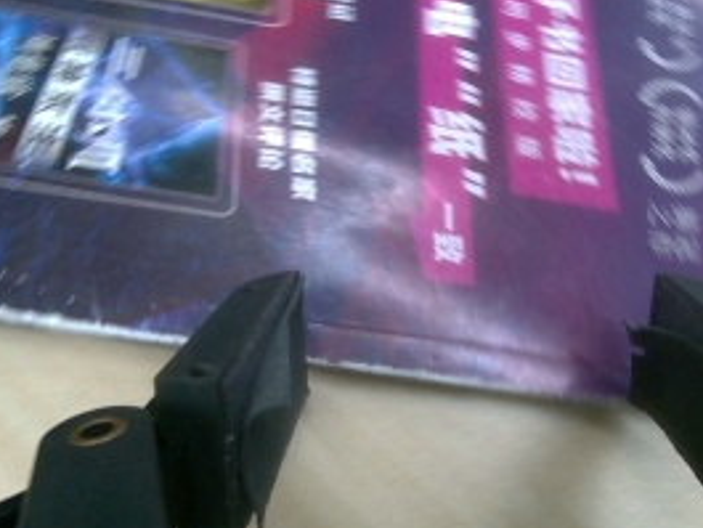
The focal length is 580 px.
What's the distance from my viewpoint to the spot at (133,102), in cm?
10.8 cm.
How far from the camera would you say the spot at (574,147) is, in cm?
11.6 cm.
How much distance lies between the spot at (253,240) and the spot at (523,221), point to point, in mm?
48 mm.
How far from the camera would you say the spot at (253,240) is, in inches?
4.0 in.
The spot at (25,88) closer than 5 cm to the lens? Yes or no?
No.
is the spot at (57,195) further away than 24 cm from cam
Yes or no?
No.
